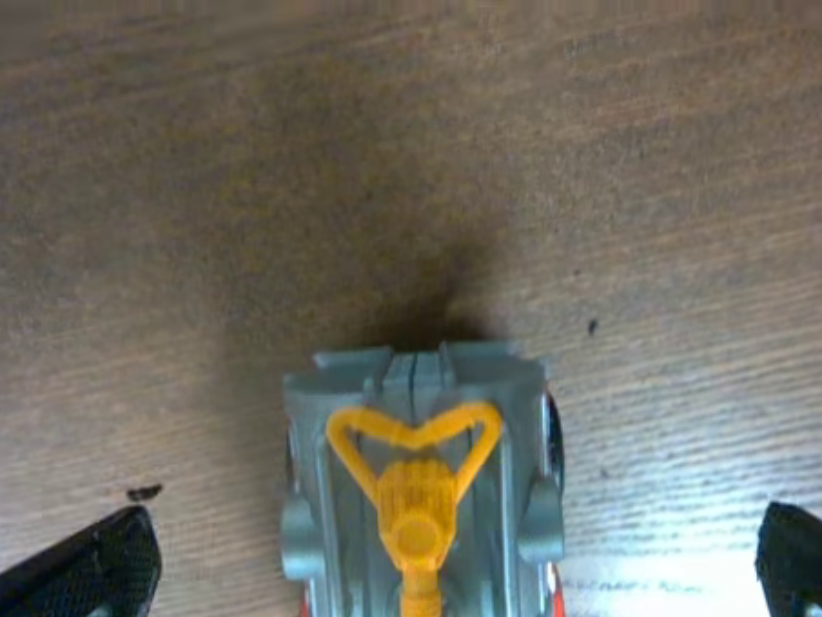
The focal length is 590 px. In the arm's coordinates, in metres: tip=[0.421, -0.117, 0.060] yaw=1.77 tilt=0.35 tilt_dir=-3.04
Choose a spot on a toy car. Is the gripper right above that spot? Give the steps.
Toy car: at (425, 541)
Where the gripper would land: (441, 540)
Error right in the picture ≈ -0.002 m
Error up in the picture ≈ 0.005 m
Picture right, in the arm's axes = (cos(yaw), sin(yaw)) = (cos(1.77), sin(1.77)) = (-0.198, 0.980)
Picture up, in the arm's axes = (-sin(yaw), cos(yaw)) = (-0.980, -0.198)
Move = error right × picture right + error up × picture up = -0.002 × (-0.198, 0.980) + 0.005 × (-0.980, -0.198) = (-0.005, -0.003) m
Target = tip + move = (0.421, -0.117) + (-0.005, -0.003) = (0.416, -0.120) m
Length of the move = √((-0.005)² + (-0.003)²) = 0.006 m
Lined up (within 0.02 m)? 0.006 < 0.02, so yes
